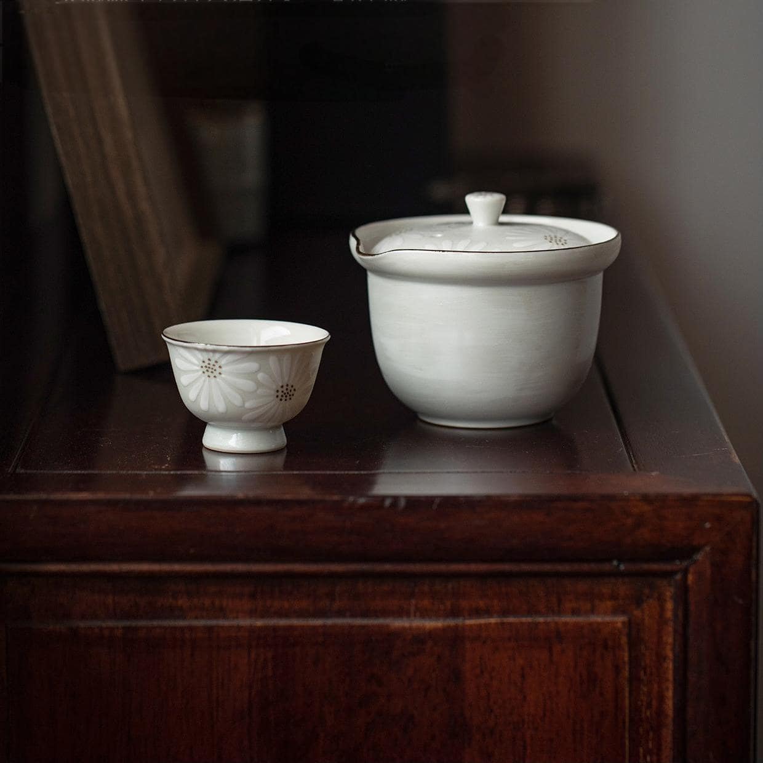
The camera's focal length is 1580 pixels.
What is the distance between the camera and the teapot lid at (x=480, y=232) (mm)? Roughly 613 millimetres.
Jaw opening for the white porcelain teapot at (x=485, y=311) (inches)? Approximately 3.6 inches.
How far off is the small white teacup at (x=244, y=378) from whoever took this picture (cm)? Estimated at 57.6 centimetres.
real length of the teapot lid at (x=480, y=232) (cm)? 8.4 centimetres, roughly.
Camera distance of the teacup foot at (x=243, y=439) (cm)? Estimated at 59.8 centimetres.
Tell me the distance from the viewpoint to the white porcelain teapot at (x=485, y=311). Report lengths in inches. The depth is 23.6 inches.
